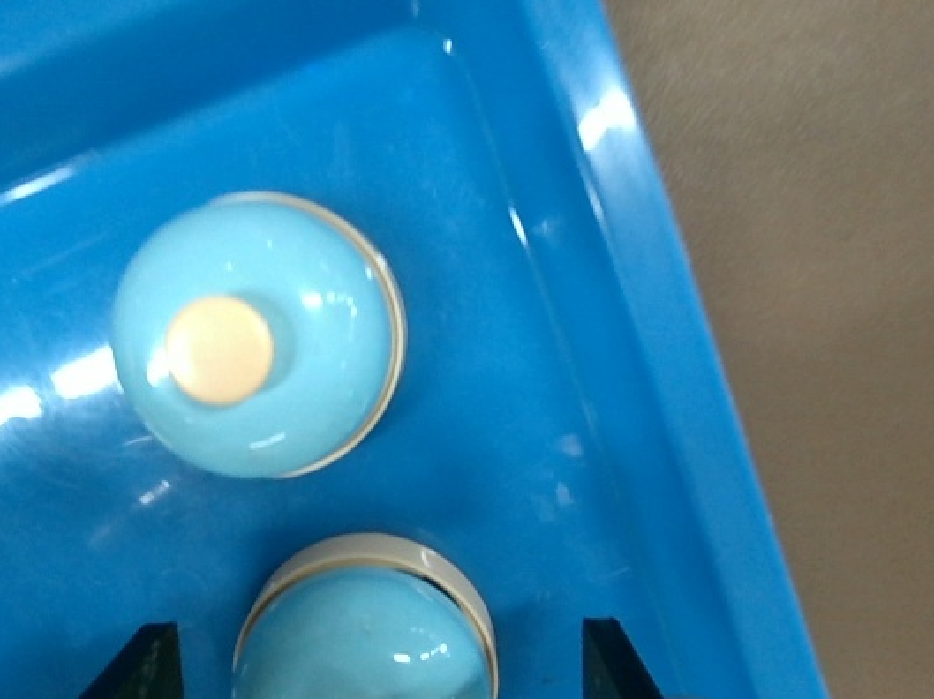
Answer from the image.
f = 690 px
**Question:** What is the full left/right, up/down, forward/back move of the jaws toward the tray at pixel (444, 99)? A rough figure will do.
**Answer:** 1cm right, 12cm up and 1cm forward from the fingertips.

